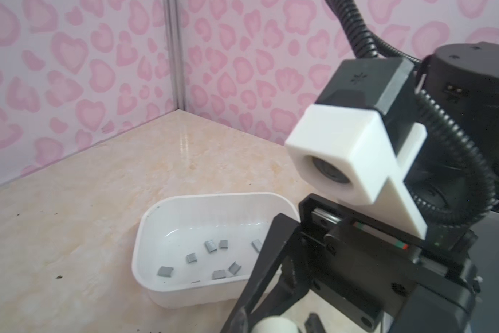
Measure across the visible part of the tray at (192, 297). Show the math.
Physical size ~ 16.6 cm
Opposite edges: (211, 194), (217, 302)
Size in pixels = sqrt((217 - 211)**2 + (302 - 194)**2) = 108 px
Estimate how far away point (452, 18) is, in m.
0.513
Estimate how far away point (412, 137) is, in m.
0.103
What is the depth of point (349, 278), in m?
0.153
